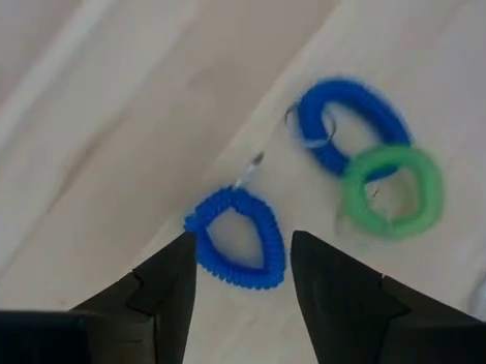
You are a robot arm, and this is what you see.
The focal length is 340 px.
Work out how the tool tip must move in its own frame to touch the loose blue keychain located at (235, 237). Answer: 0.5 centimetres right; 2.3 centimetres down; 5.0 centimetres forward
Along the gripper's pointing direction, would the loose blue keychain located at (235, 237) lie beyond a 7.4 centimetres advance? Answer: no
